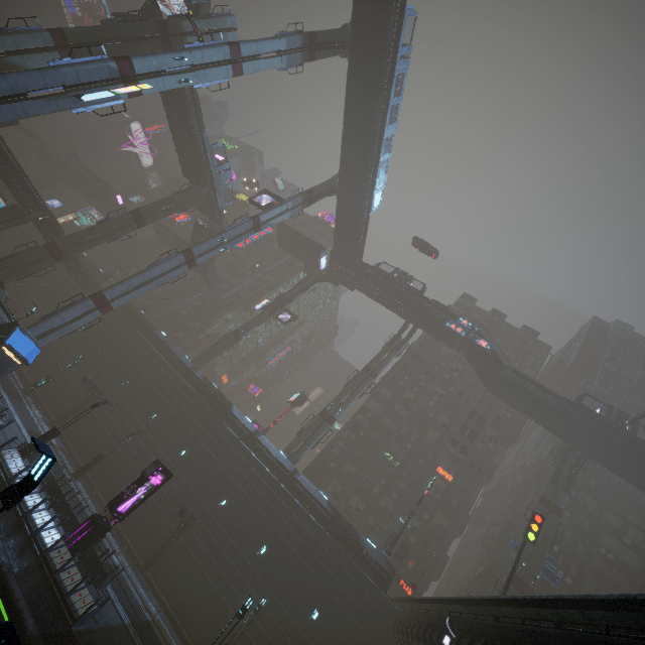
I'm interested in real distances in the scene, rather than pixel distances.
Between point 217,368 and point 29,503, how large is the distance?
53225mm

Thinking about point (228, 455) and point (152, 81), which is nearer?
point (152, 81)

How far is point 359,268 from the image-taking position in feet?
165

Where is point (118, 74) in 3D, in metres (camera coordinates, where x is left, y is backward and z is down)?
(13.51, -21.34, -16.44)

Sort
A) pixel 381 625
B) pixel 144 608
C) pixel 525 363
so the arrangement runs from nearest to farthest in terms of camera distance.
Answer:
pixel 144 608
pixel 381 625
pixel 525 363

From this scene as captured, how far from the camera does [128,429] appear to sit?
33906 mm

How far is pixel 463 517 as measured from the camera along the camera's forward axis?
139 feet

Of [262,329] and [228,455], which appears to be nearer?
[228,455]

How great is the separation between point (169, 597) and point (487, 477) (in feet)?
135

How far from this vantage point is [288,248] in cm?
6031

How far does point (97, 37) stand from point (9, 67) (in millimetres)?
7204

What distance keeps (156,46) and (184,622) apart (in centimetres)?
4990

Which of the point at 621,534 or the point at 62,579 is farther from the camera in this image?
the point at 621,534

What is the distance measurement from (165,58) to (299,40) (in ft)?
44.1

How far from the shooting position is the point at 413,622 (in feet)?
69.7

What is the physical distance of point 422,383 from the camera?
52.3m

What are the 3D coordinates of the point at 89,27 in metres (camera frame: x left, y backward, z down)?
(19.39, -26.80, -24.49)

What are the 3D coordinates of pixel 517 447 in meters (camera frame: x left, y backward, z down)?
(-39.83, -65.88, 25.63)

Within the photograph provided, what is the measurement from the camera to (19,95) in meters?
18.9

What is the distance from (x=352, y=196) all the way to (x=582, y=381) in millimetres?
51373

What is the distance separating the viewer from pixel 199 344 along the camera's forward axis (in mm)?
58438

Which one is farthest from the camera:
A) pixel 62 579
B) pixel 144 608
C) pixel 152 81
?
pixel 152 81

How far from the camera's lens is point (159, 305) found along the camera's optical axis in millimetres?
58844
